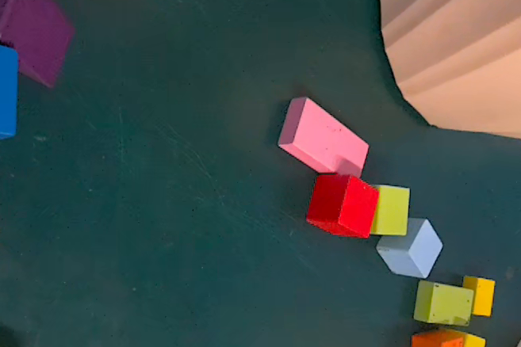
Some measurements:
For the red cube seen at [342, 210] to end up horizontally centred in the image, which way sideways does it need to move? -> left
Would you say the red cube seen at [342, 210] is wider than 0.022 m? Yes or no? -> yes
